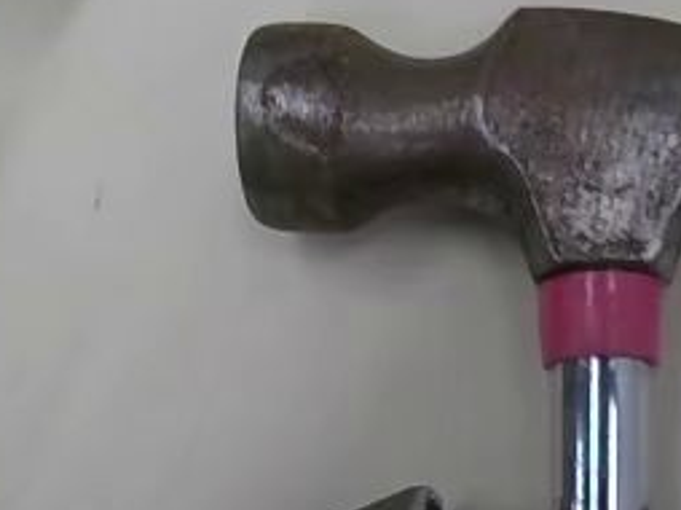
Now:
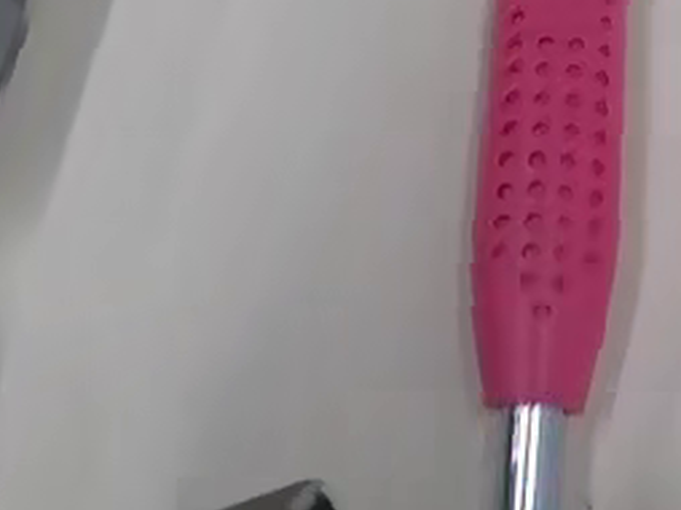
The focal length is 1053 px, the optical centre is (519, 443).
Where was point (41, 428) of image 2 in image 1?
[17, 306]
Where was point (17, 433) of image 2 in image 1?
out of view
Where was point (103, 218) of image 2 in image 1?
[158, 35]
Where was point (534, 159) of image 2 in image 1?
moved
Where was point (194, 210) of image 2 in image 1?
hidden
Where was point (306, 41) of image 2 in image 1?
out of view
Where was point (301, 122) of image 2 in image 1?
out of view
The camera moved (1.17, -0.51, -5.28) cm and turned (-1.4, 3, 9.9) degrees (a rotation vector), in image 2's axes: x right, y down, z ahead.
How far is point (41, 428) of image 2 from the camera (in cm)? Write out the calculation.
Same point in image 1: (17, 306)
Lens distortion: small
Without the rotation = (17, 306) rotated by (1.4, -3, -9.9) degrees = (-73, 372)
Parallax in x = -73 − 41 = -114 px
Pixels from centre = -73 − 519 = -592 px
Depth = (focal length × move right − pixels from centre × move ahead) ÷ parallax = (1053 × 1.17 − (-592) × (-5.28)) ÷ (-114) = (1232.01 − 3125.76) ÷ (-114) = -1893.75 ÷ (-114) = 16.6 cm
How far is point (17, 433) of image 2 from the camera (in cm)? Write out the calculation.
Same point in image 1: out of view, so can't triangulate
Estimated depth ≈ 16.5 cm
